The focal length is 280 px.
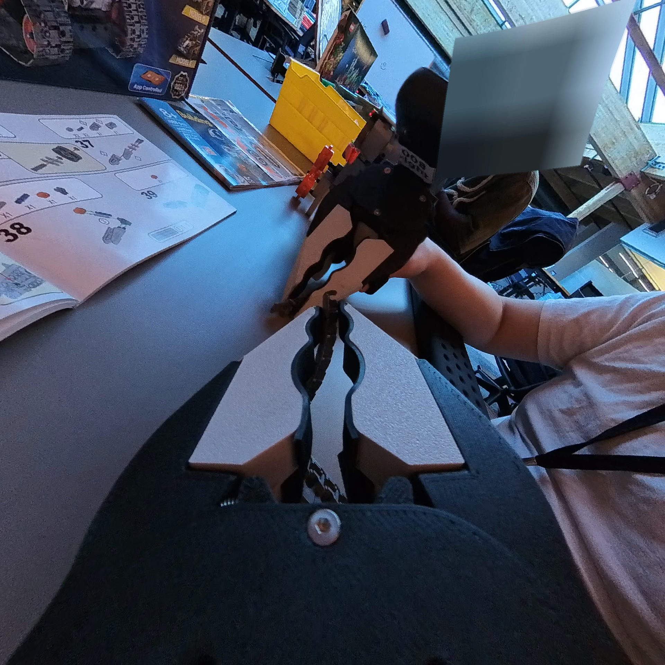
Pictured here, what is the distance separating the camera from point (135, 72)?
0.271 metres

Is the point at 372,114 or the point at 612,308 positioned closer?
the point at 372,114

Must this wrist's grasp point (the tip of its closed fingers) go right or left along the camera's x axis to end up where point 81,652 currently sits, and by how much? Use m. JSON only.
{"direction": "left", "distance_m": 0.034}

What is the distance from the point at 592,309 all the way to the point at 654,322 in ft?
0.197

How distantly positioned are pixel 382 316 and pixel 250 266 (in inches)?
7.01

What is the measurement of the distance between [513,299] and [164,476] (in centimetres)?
48.7

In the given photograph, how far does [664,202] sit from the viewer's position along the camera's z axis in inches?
193.44

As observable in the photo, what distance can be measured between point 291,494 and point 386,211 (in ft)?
0.729

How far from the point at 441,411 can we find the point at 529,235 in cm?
133.4

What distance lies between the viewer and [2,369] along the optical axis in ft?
0.365

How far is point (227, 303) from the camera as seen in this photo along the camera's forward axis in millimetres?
205

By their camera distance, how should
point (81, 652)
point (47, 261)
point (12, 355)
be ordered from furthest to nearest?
point (47, 261) → point (12, 355) → point (81, 652)

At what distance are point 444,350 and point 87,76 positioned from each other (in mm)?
444

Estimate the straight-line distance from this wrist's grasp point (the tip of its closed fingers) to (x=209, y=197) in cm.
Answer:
20.1

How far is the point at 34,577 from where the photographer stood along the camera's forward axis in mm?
88

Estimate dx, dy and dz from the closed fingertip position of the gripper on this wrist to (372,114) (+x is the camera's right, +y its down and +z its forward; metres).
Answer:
(0.049, -0.248, 0.182)

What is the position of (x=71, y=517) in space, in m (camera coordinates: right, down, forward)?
(-0.094, 0.066, 0.100)

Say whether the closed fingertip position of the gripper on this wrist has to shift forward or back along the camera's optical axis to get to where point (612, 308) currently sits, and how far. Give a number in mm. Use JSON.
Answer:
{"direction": "forward", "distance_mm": 209}

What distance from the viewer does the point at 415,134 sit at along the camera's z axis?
0.189 meters

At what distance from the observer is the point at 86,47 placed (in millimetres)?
223

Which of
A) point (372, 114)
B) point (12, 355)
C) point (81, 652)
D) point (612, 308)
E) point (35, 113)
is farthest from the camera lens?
point (612, 308)

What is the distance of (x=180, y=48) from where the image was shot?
294mm

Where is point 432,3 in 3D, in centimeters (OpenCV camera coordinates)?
(162.8, -535.9, 454.6)

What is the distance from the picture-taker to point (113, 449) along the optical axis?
4.66 inches

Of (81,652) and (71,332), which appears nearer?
(81,652)

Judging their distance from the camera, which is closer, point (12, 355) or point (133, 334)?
point (12, 355)

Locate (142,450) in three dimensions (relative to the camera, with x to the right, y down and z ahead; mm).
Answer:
(-46, 29, 68)
